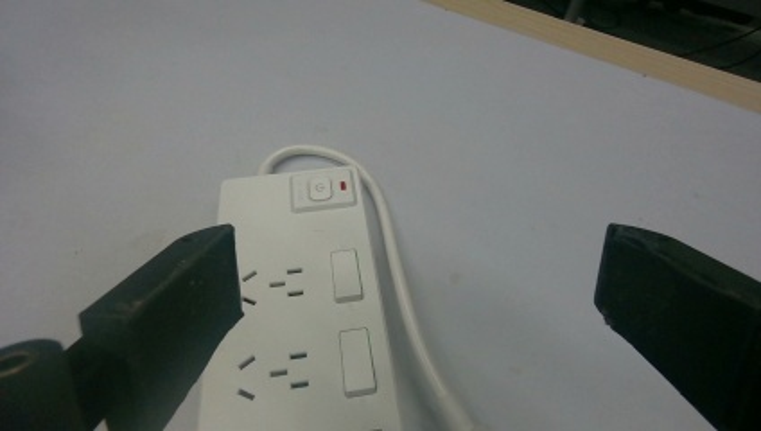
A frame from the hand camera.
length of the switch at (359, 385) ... 3cm.
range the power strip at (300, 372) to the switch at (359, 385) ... 3cm.
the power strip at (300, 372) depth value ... 17cm.
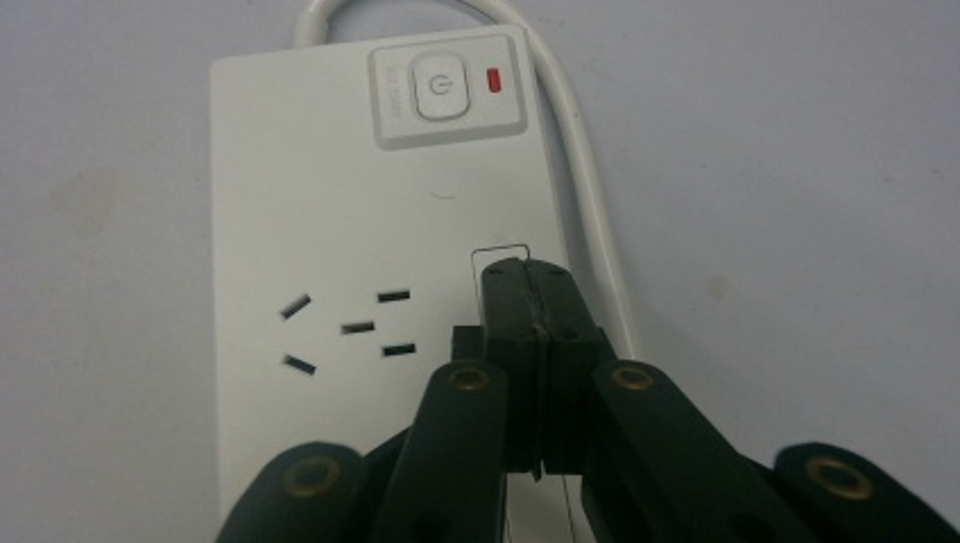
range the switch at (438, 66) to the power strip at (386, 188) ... 3cm.
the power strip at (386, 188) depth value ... 12cm.
